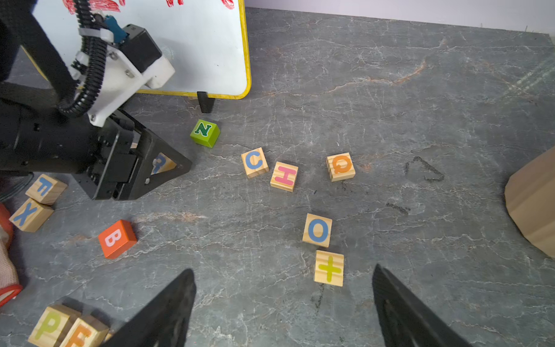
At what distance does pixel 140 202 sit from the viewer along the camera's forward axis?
0.915 ft

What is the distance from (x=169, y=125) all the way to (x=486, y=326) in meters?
0.45

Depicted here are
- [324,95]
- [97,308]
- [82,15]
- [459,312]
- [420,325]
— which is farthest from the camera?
[324,95]

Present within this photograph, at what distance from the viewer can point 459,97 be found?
1.019 ft

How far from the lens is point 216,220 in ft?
0.87

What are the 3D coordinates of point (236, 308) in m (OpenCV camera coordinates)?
(-0.044, 0.135, 0.228)

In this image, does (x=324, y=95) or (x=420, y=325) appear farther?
(x=324, y=95)

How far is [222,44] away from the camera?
0.26 m

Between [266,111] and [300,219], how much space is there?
0.16 m

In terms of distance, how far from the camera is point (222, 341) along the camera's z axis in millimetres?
219

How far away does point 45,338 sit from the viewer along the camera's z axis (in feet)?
0.72

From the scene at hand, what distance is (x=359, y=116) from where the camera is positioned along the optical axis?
0.31 m

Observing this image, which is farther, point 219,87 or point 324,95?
point 324,95

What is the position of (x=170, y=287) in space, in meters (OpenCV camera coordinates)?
(-0.042, 0.042, 0.084)

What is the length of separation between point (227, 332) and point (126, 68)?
0.847ft

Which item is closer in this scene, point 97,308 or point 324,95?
point 97,308

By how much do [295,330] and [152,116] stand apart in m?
0.34

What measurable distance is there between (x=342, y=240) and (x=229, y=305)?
143mm

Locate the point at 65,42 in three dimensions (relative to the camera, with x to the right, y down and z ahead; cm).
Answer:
(-29.1, -16.8, 28.4)

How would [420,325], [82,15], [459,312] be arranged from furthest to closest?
[459,312], [82,15], [420,325]

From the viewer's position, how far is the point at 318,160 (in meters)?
0.28

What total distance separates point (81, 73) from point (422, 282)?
1.205 feet

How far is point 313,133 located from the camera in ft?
0.99
